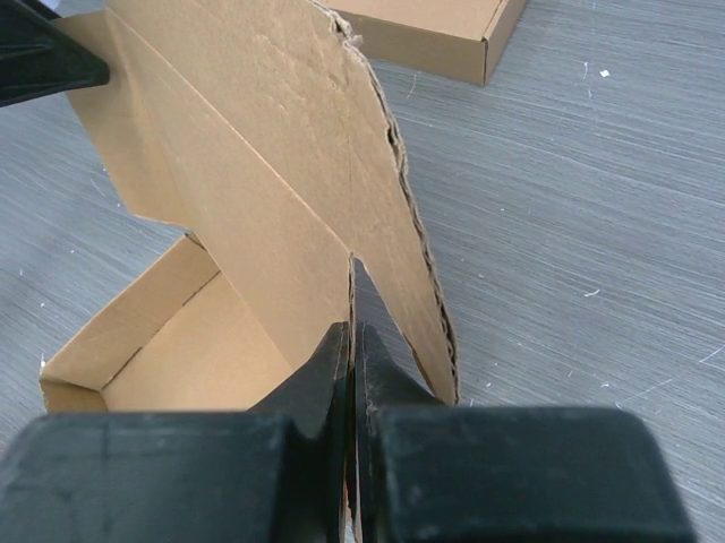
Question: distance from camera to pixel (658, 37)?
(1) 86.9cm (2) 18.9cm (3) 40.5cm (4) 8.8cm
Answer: (3)

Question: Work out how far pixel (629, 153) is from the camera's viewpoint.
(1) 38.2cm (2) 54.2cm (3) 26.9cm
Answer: (1)

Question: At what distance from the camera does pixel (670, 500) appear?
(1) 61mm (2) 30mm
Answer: (2)

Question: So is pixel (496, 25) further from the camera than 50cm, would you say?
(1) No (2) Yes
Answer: (1)

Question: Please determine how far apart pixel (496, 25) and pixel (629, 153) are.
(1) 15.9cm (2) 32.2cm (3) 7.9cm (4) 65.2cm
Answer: (1)

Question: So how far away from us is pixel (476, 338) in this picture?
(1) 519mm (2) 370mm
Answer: (2)

